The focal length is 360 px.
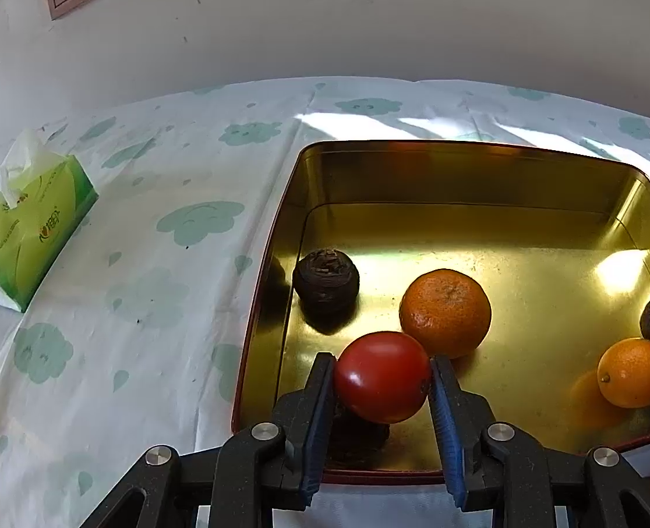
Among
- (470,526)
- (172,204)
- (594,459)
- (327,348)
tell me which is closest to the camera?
(594,459)

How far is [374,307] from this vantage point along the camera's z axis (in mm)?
184

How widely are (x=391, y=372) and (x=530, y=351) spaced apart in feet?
0.33

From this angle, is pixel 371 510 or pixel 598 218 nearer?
pixel 371 510

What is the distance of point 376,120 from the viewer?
1.057 feet

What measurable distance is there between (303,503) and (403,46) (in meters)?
0.57

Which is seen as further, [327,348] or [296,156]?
[296,156]

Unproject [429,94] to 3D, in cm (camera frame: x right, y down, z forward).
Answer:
(11.1, -19.1, 35.6)

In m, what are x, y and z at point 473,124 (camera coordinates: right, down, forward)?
(0.139, -0.137, 0.307)

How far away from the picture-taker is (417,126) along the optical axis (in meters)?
0.31

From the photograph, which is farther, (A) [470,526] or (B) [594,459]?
(A) [470,526]

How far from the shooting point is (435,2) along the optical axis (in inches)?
15.84

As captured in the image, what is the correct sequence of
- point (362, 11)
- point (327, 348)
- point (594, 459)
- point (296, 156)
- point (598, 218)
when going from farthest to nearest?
point (362, 11), point (296, 156), point (598, 218), point (327, 348), point (594, 459)

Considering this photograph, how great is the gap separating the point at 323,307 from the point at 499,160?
0.14m

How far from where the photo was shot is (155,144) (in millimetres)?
351

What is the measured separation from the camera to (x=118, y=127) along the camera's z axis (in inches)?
16.20

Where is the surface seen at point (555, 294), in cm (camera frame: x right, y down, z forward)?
(13.1, 1.7, 17.3)

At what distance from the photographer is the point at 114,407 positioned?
0.522ft

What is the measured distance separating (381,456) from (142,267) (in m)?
0.19

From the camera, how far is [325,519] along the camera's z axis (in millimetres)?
118

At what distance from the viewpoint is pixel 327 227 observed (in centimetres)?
22.8

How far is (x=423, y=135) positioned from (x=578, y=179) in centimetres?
14.5

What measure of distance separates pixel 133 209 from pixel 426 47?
45.8cm
